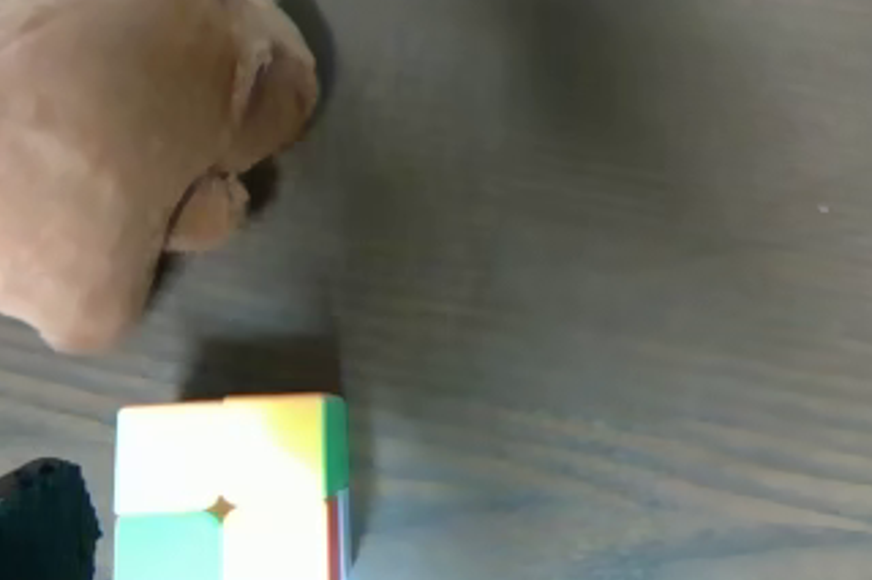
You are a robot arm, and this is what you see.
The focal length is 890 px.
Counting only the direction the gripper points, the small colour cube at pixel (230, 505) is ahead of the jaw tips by 8.3 cm.
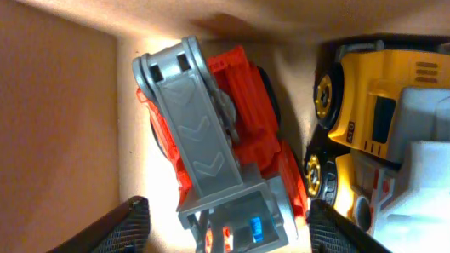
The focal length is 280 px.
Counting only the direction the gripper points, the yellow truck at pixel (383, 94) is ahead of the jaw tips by 2.9 cm.
